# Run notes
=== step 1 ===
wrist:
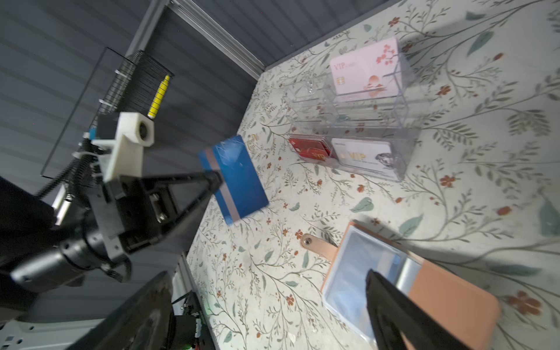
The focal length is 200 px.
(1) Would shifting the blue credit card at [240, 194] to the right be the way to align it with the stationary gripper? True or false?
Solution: true
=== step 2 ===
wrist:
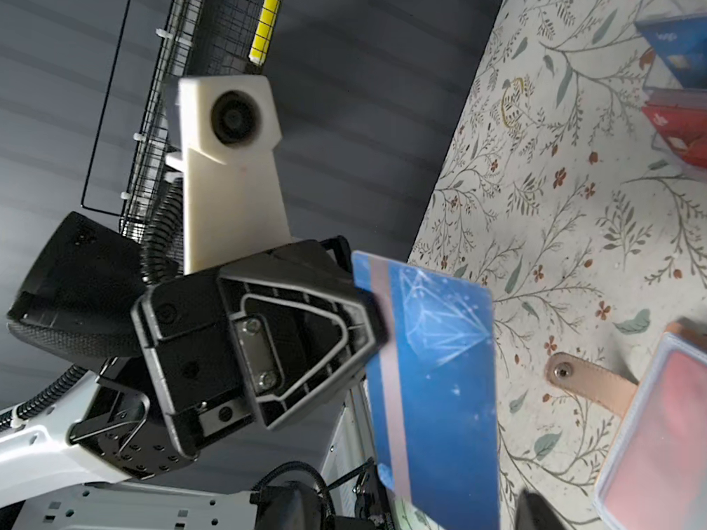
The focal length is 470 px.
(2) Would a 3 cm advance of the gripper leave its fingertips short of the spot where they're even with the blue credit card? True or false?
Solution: true
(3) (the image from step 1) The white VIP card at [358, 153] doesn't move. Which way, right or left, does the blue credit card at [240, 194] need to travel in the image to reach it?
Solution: right
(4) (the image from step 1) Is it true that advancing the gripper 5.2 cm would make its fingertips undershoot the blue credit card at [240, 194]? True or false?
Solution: true
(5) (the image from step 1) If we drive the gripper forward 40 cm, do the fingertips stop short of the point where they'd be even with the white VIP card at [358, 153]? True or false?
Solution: false
